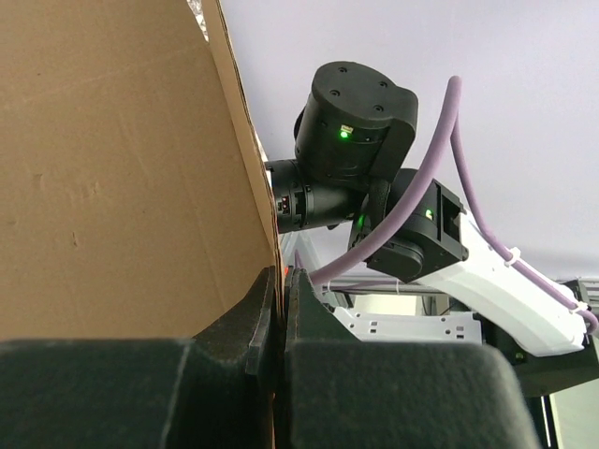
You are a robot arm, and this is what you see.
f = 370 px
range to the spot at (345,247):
84.9 cm
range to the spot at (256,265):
15.1 cm
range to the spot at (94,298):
15.9 cm
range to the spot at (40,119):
14.9 cm
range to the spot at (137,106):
14.7 cm
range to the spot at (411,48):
50.1 cm
